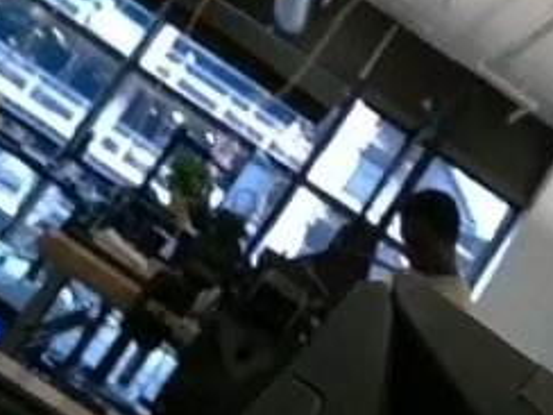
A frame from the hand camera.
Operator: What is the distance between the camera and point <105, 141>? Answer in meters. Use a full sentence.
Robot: Measured from the camera, point <105, 141> is 4.617 meters away.
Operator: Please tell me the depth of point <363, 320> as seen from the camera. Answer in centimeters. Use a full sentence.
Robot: From where the picture was taken, point <363, 320> is about 9.0 centimeters away.
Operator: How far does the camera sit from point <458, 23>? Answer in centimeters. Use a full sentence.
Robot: Point <458, 23> appears at a camera distance of 451.1 centimeters.
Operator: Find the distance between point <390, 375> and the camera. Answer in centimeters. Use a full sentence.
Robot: Seen from the camera, point <390, 375> lies at a depth of 7.8 centimeters.
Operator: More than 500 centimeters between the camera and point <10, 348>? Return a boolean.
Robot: False
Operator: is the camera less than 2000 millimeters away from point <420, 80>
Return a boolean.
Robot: False
